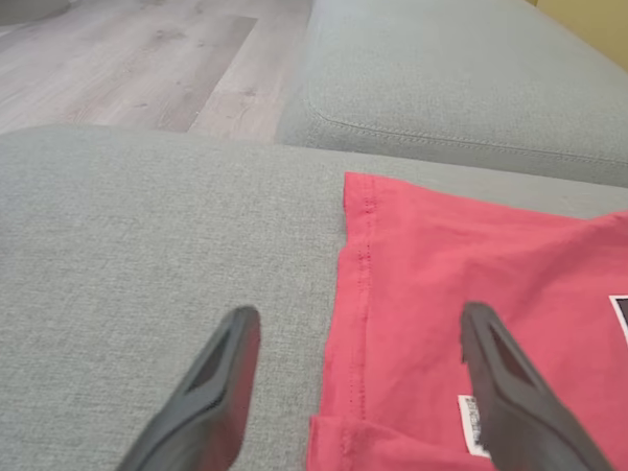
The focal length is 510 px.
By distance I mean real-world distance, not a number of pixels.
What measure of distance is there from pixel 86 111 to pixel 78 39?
0.629m

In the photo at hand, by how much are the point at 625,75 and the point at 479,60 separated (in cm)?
28.4

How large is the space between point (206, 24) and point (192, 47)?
0.333 meters

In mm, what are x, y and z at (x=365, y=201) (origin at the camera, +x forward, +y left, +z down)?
(292, -29, -19)

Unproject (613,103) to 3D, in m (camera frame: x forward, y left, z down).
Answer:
(0.630, -0.381, -0.169)

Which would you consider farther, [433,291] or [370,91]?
[370,91]

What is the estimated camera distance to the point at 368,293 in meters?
0.239

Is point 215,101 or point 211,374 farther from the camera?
point 215,101

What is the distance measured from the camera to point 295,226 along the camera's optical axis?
0.984 feet

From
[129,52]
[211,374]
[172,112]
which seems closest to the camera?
[211,374]

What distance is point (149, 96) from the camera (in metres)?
1.439

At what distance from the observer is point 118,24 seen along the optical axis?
1.974 m

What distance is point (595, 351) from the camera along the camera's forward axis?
8.57 inches

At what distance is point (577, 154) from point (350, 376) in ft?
1.566

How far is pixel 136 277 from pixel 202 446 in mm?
194

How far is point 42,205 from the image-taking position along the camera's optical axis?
30.8 centimetres

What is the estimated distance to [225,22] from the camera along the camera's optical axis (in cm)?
216.1

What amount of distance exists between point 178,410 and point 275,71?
68.64 inches

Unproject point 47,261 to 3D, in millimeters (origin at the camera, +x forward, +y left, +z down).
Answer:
(261, 131, 13)

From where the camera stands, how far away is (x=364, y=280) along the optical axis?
24.8 centimetres

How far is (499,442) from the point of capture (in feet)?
0.256

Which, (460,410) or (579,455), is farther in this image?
(460,410)

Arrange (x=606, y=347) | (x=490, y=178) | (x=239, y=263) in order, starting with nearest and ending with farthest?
(x=606, y=347) → (x=239, y=263) → (x=490, y=178)
